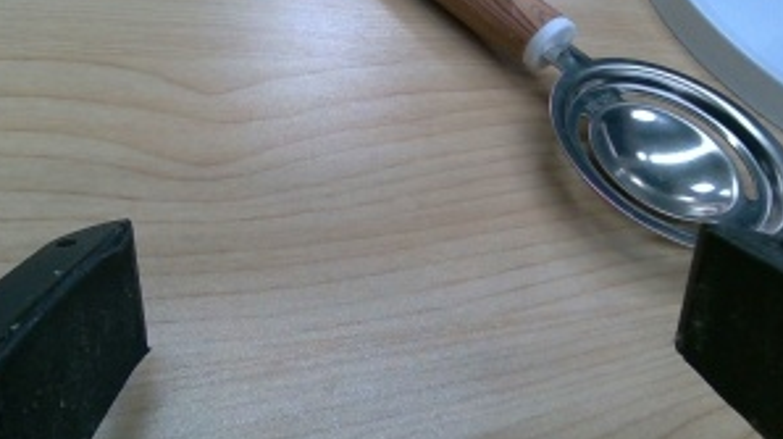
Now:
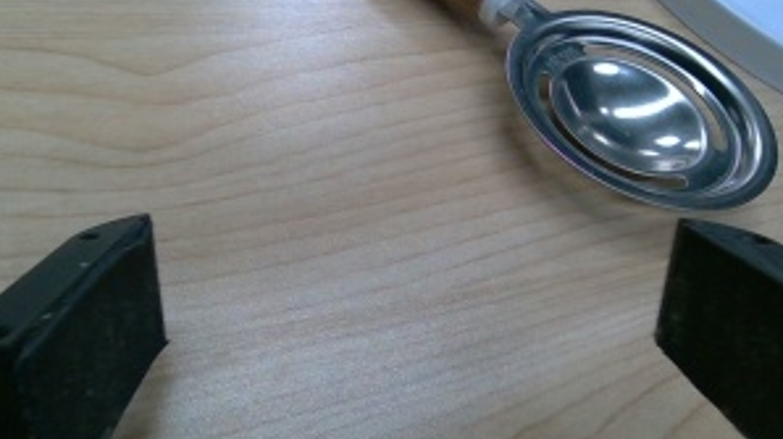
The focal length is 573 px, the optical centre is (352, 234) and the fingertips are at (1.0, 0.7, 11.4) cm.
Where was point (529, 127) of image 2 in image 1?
[570, 165]
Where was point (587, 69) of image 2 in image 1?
[624, 115]
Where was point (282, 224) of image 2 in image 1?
[333, 243]
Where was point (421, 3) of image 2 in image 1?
[466, 43]
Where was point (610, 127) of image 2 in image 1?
[646, 171]
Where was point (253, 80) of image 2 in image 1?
[308, 105]
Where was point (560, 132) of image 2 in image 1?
[599, 172]
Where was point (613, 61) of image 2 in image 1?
[649, 109]
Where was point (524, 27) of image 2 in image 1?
[566, 71]
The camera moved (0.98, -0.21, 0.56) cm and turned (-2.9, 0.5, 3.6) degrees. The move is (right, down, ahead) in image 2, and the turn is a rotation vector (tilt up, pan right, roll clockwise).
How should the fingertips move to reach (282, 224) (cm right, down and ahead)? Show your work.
In image 1: (333, 243)
Lens distortion: small
Corrected for the turn = (333, 243) rotated by (2.9, -0.5, -3.6) degrees = (328, 215)
Shift in x = 328 - 282 = 46 px
Pixels from centre = 328 - 352 = -24 px
Depth = (focal length * move right - pixels from centre * move ahead) / shift = (573 * 0.98 - (-24) * 0.56) / 46 = (561.54 - (-13.44)) / 46 = 574.98 / 46 = 12.5 cm
Right of the camera = (x - centre x) * depth / focal length = (282 - 352) * 12.5 / 573 = -1.5 cm
Down from the camera = (y - centre y) * depth / focal length = (224 - 234) * 12.5 / 573 = -0.2 cm
Offset = (right, down, depth) - fingertips = (-1.5, -0.2, 12.5) - (1.0, 0.7, 11.4) = (-2.5, -0.9, 1.1) cm
Between the fingers? maybe
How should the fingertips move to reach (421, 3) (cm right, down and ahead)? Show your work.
In image 1: (466, 43)
Lens distortion: small
Corrected for the turn = (466, 43) rotated by (2.9, -0.5, -3.6) degrees = (450, 4)
Shift in x = 450 - 421 = 29 px
Pixels from centre = 450 - 352 = 98 px
Depth = (focal length * move right - pixels from centre * move ahead) / shift = (573 * 0.98 - 98 * 0.56) / 29 = (561.54 - 54.88) / 29 = 506.66 / 29 = 17.5 cm
Right of the camera = (x - centre x) * depth / focal length = (421 - 352) * 17.5 / 573 = 2.1 cm
Down from the camera = (y - centre y) * depth / focal length = (3 - 234) * 17.5 / 573 = -7.1 cm
Offset = (right, down, depth) - fingertips = (2.1, -7.1, 17.5) - (1.0, 0.7, 11.4) = (1.1, -7.8, 6.1) cm
Between the fingers? no
